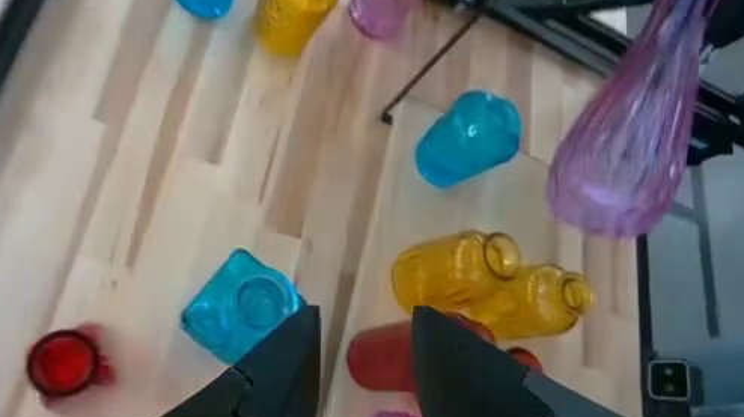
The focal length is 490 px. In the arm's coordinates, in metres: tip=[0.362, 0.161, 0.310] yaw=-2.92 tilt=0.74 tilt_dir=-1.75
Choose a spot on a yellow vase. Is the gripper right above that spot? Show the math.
Yellow vase: pixel (283, 35)
Going straight down, the gripper lands at: (211, 383)
Offset right in the image ≈ 0.043 m
Offset up in the image ≈ 0.330 m
Image right, in the arm's axes = (cos(yaw), sin(yaw)) = (cos(-2.92), sin(-2.92)) = (-0.976, -0.220)
Image up, in the arm's axes = (-sin(yaw), cos(yaw)) = (0.220, -0.976)
Move = offset right × image right + offset up × image up = 0.043 × (-0.976, -0.220) + 0.330 × (0.220, -0.976) = (0.031, -0.332) m
Goal = tip + move = (0.362, 0.161) + (0.031, -0.332) = (0.393, -0.171) m
Length of the move = √(0.031² + (-0.332)²) = 0.333 m
Lined up (within 0.02 m)? 0.333 ≥ 0.02, so no
